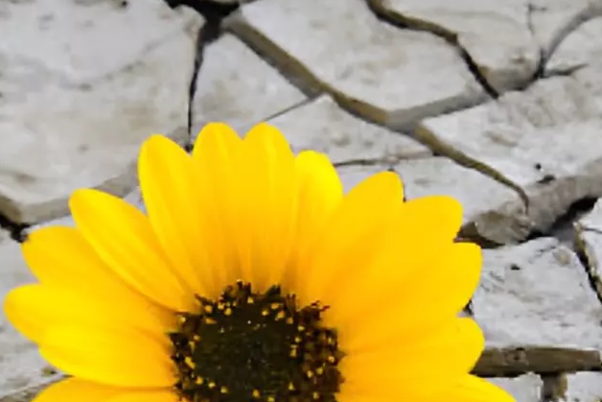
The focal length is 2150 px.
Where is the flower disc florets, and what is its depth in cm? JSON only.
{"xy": [256, 363], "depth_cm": 28.2}
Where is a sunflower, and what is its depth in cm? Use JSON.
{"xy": [258, 349], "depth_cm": 28.2}
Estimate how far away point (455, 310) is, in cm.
28.1
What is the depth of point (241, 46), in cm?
37.1
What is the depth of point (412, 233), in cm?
28.2
